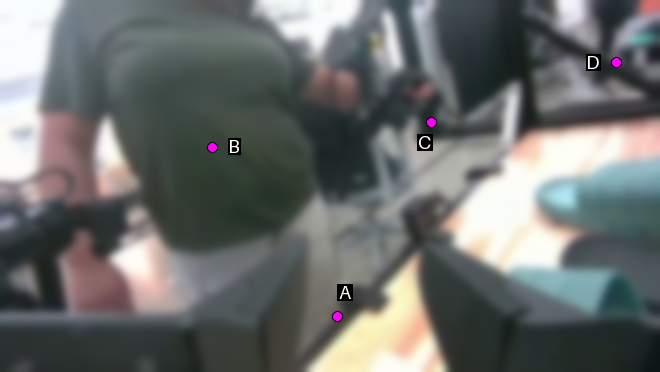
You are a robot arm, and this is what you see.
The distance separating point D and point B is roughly 708 millimetres.
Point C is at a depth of 897 millimetres.
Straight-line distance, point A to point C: 658 millimetres.
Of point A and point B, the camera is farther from point B.
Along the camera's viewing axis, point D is 590 millimetres out.
